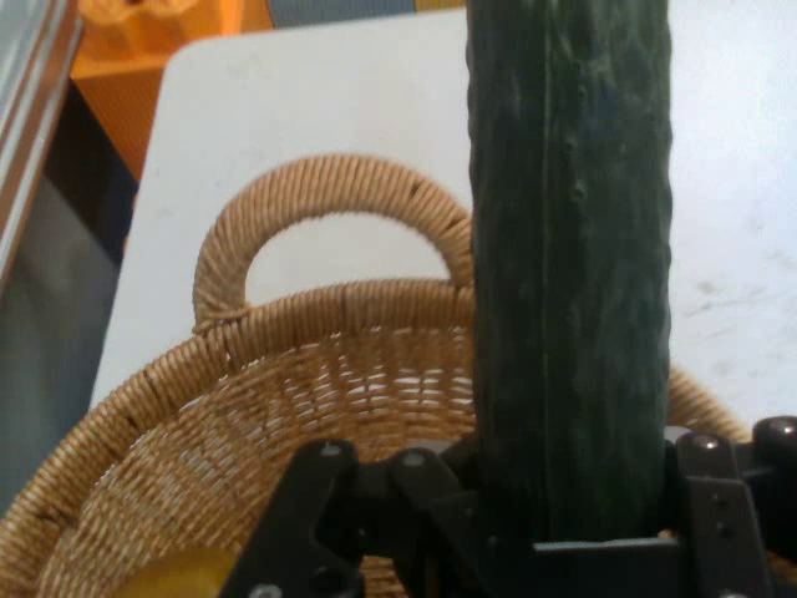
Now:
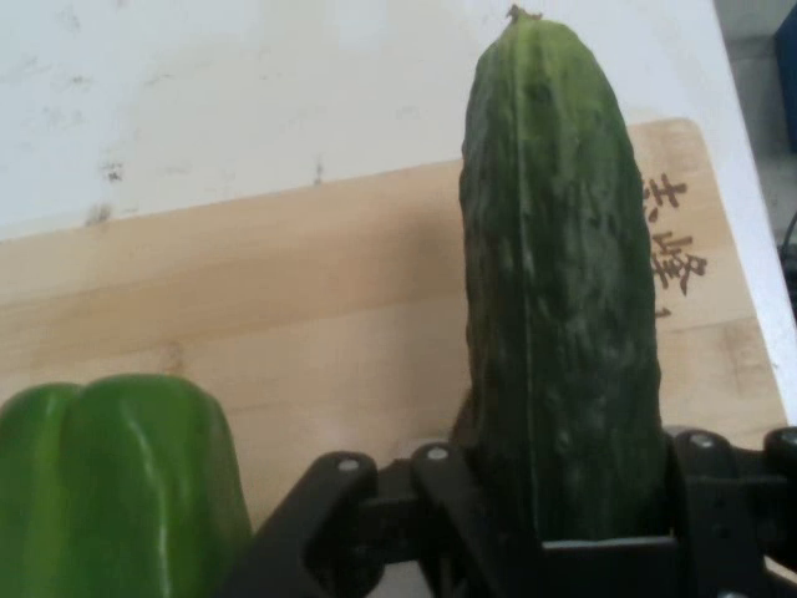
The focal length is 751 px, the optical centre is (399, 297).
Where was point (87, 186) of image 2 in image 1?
out of view
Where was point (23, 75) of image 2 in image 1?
[744, 293]
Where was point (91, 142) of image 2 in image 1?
out of view
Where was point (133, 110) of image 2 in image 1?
out of view
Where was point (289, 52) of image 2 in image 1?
out of view
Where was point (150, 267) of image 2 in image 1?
out of view
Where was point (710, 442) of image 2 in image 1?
on the gripper
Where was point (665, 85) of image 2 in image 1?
out of view
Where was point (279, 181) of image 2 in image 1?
out of view
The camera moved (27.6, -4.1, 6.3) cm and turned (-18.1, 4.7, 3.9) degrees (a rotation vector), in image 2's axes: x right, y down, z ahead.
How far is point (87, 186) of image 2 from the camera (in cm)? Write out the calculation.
In image 1: out of view, so can't triangulate
Depth by eye ≈ 27.9 cm
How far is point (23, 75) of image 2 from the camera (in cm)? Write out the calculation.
In image 1: (744, 293)
Lens distortion: small
Without the rotation = (744, 293) rotated by (18.1, -4.7, -3.9) degrees = (680, 29)
Shift in x = 680 - 23 = 657 px
Pixels from centre = 680 - 399 = 281 px
Depth = (focal length × move right - pixels from centre × move ahead) / shift = (751 × 27.6 - 281 × 6.3) / 657 = (20727.6 - 1770.3) / 657 = 18957.3 / 657 = 28.9 cm
